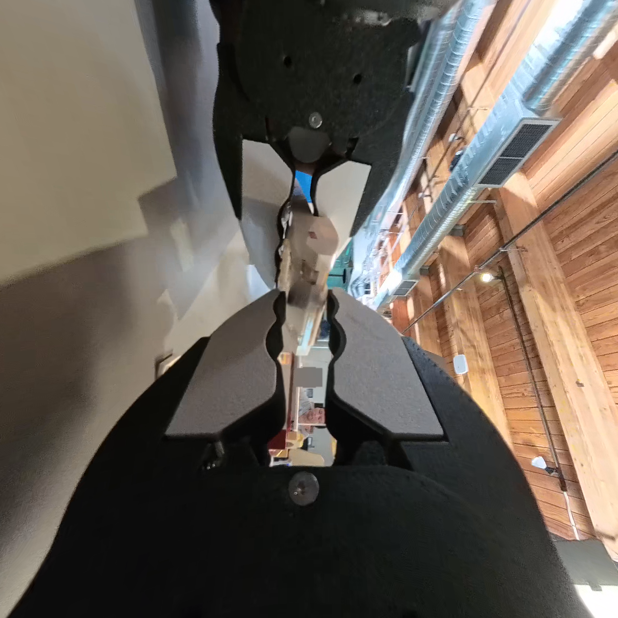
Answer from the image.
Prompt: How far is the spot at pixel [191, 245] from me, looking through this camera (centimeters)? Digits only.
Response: 16.1

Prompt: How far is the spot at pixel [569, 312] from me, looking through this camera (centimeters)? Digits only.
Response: 238.9

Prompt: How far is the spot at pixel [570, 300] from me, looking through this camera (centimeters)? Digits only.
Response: 243.5

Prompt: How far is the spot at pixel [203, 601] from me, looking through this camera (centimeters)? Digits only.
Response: 3.8

